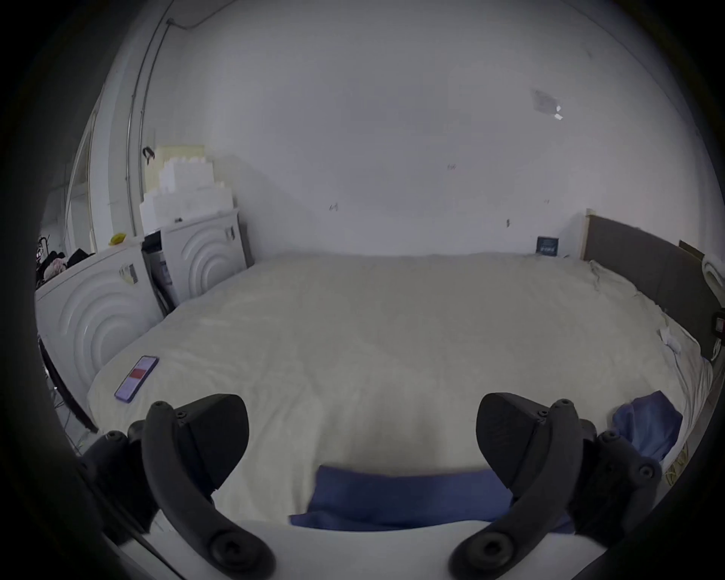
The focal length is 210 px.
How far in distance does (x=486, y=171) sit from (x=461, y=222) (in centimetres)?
31.7

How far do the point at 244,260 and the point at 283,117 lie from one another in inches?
35.84

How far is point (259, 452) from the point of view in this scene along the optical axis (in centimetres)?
22.4

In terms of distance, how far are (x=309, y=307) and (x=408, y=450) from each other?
0.46 metres

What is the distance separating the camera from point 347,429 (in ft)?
0.88

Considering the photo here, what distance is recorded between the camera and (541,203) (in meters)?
0.87

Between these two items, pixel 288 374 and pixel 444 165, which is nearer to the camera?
pixel 288 374

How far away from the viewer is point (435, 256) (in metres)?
1.02

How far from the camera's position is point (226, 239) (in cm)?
103.1

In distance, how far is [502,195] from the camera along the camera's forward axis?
3.017ft

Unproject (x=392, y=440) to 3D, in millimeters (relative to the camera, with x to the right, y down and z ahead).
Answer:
(41, 207, 250)

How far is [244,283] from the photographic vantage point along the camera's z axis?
0.81 meters

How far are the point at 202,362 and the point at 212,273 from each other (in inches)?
28.78

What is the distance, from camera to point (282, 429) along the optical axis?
265 millimetres

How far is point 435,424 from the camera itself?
26.4 centimetres

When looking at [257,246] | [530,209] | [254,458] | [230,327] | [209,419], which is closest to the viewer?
[209,419]

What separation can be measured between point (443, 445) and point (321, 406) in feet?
0.64

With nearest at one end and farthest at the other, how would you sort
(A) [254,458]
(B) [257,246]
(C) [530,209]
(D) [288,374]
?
(A) [254,458]
(D) [288,374]
(C) [530,209]
(B) [257,246]

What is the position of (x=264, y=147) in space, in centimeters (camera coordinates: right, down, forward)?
(-59.0, -86.2, 101.4)

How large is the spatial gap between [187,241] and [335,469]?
1.06m

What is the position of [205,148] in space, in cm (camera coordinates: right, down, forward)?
(-113.7, -103.5, 103.9)

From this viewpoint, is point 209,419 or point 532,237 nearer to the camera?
point 209,419
